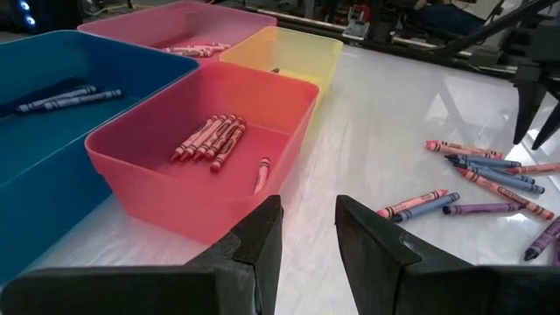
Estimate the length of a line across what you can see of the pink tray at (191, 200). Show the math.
Actual span: about 20.7 cm
Opposite edges: (124, 206), (309, 83)
Span in pixels = sqrt((309 - 124)^2 + (206 - 83)^2) = 222 px
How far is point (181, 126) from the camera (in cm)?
29.1
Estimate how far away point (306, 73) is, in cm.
48.2
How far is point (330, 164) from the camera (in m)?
0.304
